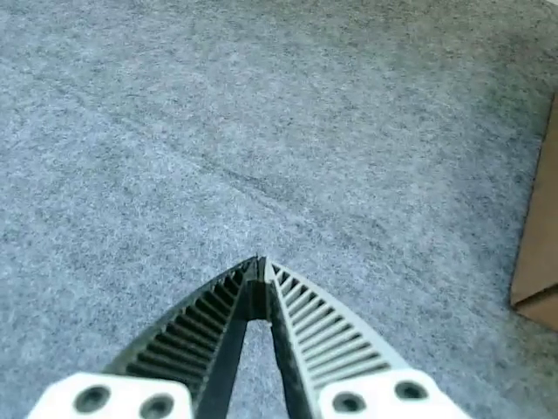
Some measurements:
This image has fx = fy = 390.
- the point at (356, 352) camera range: 86 mm.
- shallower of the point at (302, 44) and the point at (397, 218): The point at (397, 218).
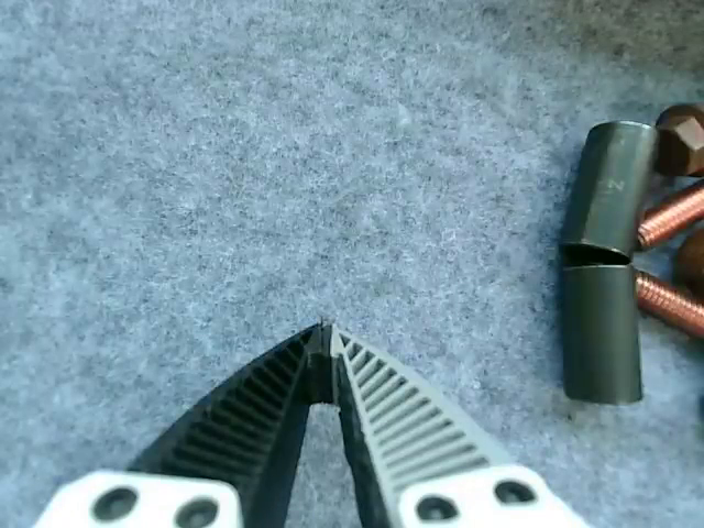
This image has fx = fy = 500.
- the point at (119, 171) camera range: 133 mm.
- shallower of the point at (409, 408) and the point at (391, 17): The point at (409, 408).
